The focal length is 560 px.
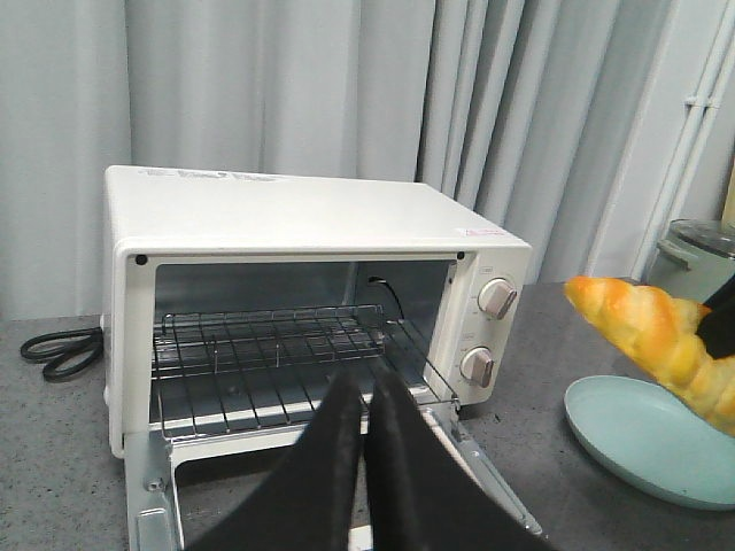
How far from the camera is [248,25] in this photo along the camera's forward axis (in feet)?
2.133

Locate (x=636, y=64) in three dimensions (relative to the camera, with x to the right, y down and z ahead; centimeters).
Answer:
(45.0, -31.1, 95.3)

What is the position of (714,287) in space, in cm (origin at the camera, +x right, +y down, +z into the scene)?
(54.0, 5.9, 88.6)

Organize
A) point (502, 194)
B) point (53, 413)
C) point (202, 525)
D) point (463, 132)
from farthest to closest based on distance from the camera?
point (502, 194) > point (463, 132) > point (53, 413) > point (202, 525)

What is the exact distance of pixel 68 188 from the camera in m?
0.612

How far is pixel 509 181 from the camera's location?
89.8 cm

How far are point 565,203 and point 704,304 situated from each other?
2.261 feet

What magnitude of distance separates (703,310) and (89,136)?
0.573 metres

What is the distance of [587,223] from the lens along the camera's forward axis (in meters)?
1.037

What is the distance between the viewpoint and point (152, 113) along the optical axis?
0.643 meters

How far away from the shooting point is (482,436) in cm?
56.5

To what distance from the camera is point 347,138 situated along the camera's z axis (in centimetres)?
73.2

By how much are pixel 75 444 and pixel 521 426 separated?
42.2 centimetres

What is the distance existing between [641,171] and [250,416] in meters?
0.880

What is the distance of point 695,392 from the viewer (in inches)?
12.56

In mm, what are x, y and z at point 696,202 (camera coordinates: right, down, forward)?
(640, -93, 1109)

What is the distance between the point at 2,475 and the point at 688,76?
1.128 metres

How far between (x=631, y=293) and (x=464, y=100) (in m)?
0.523

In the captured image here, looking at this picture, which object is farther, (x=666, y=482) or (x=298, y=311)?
(x=298, y=311)

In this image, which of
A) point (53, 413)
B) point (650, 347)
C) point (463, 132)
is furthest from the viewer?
point (463, 132)

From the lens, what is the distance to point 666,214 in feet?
3.571

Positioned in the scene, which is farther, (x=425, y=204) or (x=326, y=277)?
(x=326, y=277)
